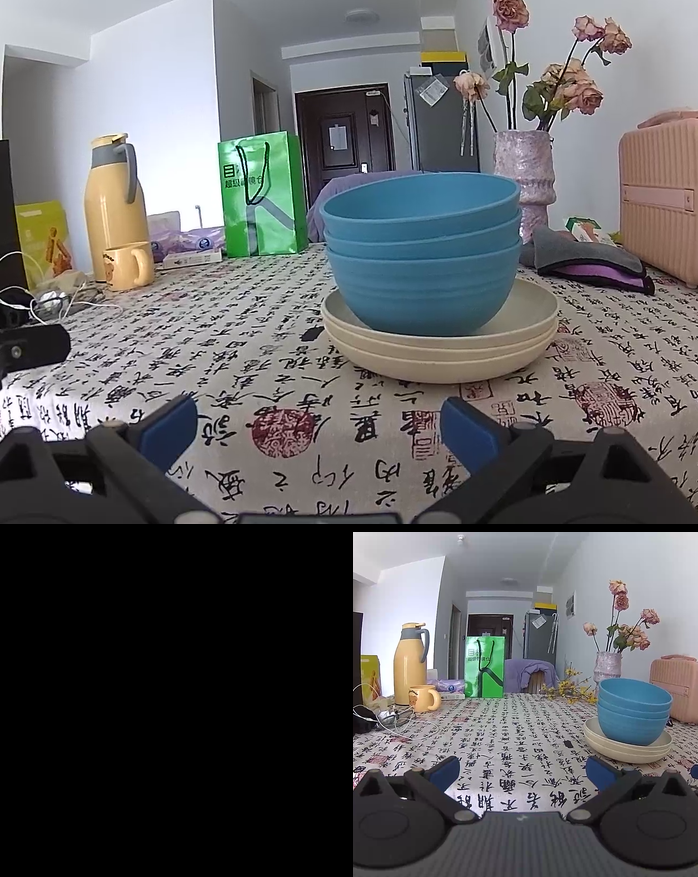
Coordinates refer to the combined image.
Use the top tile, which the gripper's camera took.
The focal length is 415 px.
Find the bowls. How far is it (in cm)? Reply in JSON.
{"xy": [422, 259], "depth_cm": 23.5}
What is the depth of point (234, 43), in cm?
311.5
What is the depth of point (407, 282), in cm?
24.5
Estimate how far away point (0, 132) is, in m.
2.177
